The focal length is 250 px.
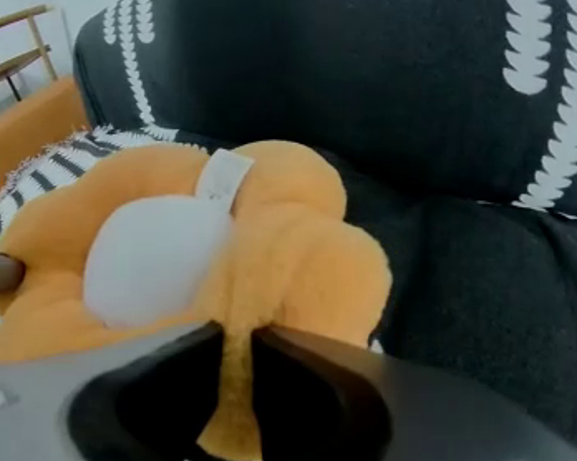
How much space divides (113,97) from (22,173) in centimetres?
29.2

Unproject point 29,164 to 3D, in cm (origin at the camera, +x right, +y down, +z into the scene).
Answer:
(-59.7, -14.0, 38.0)

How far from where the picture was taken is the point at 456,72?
197mm

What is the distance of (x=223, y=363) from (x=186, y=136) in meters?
0.391

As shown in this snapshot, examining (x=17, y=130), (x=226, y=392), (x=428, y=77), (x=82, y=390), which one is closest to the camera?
(x=82, y=390)

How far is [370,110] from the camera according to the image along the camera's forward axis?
9.98 inches

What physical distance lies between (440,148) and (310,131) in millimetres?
148

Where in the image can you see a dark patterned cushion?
(501, 77)

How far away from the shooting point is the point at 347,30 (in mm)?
215

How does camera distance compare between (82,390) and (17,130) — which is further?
(17,130)

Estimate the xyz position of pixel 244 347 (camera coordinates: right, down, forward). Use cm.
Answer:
(-1.7, 4.8, 9.8)

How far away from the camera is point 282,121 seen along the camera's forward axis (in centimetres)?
30.4

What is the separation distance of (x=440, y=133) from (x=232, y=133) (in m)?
0.269

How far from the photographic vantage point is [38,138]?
0.386 metres

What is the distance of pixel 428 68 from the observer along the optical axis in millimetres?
206

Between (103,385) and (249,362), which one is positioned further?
(249,362)

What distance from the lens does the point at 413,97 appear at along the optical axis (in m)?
0.227

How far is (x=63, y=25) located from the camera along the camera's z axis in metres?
0.409
